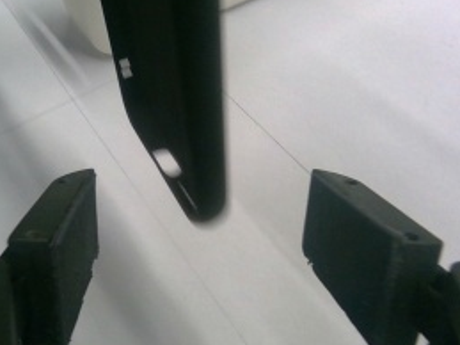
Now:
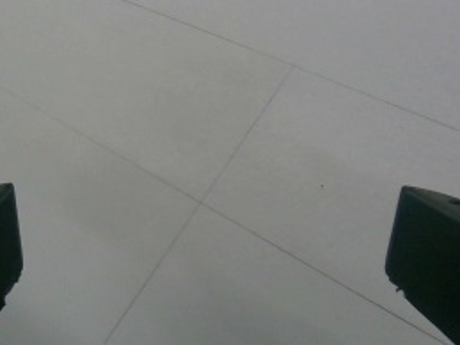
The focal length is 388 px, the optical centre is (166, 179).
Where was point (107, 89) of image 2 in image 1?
out of view
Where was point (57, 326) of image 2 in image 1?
out of view
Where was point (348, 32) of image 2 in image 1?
out of view
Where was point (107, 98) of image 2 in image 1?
out of view
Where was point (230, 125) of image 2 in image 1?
out of view
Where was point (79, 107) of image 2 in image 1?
out of view
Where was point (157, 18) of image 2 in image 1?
hidden
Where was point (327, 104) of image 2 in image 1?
out of view
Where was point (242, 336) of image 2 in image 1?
out of view
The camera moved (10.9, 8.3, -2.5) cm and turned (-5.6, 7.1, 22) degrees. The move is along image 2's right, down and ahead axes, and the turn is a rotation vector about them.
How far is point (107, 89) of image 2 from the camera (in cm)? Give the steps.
In image 1: out of view, so can't triangulate
Estimated depth ≈ 22.0 cm
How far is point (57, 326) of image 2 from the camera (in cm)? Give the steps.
In image 1: out of view, so can't triangulate
Estimated depth ≈ 16.9 cm
